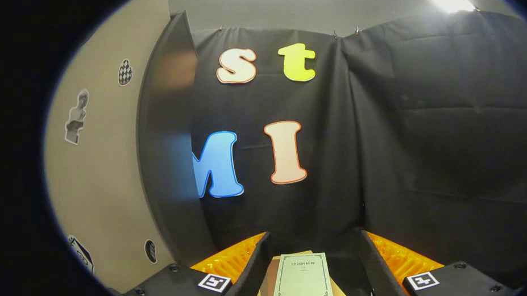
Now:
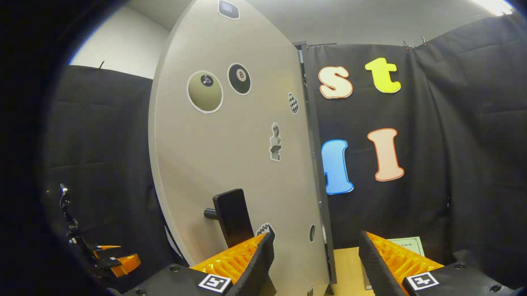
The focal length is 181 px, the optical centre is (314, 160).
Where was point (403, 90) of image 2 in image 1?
[317, 80]
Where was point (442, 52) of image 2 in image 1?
[373, 41]
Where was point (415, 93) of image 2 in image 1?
[332, 84]
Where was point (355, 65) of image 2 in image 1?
[267, 49]
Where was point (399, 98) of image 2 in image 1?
[311, 87]
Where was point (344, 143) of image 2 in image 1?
[233, 136]
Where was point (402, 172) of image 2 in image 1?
[305, 174]
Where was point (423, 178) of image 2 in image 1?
[333, 182]
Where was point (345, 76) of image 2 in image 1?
[251, 60]
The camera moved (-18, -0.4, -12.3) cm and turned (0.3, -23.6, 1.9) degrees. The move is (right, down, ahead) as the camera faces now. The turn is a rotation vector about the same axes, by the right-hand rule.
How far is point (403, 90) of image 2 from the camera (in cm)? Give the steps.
Same point in image 1: (317, 80)
Lens distortion: too large to triangulate
Depth ~ 87.5 cm
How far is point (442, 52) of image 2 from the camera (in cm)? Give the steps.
Same point in image 1: (373, 41)
Lens distortion: too large to triangulate
Depth ~ 63.3 cm
